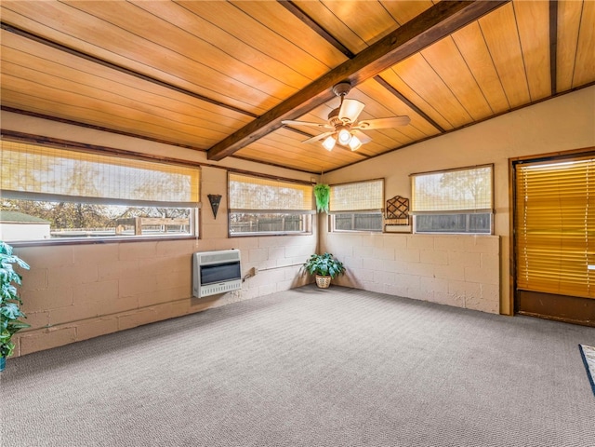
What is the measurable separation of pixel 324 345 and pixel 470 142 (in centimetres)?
354

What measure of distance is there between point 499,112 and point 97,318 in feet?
18.6

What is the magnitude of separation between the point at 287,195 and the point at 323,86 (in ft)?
9.14

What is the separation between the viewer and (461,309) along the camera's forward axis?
3.92 meters

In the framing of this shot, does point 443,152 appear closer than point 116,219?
No

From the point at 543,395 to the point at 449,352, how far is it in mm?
733

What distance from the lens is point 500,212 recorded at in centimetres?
373

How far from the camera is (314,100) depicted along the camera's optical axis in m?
2.67

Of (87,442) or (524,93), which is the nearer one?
(87,442)

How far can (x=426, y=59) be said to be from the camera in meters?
2.45

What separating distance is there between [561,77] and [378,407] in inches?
152

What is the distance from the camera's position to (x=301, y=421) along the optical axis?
1.72 meters

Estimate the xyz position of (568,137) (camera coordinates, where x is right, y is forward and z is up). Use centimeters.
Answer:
(333, 330, 106)

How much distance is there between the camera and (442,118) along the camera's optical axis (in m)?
3.70

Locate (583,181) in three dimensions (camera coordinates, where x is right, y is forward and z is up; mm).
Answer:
(3465, 3254, 513)

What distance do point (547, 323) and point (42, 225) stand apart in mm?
5921

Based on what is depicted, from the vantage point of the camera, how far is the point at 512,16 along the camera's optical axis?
80.7 inches

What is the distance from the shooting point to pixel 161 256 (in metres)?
3.53

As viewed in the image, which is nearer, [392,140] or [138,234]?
[138,234]

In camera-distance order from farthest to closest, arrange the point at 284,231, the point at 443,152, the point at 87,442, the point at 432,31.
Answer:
1. the point at 284,231
2. the point at 443,152
3. the point at 432,31
4. the point at 87,442

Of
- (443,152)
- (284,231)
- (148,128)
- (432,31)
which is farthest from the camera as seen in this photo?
(284,231)

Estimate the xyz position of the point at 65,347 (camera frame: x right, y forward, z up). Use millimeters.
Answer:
(-2388, 2764, -1278)

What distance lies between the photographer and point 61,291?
2.83 metres
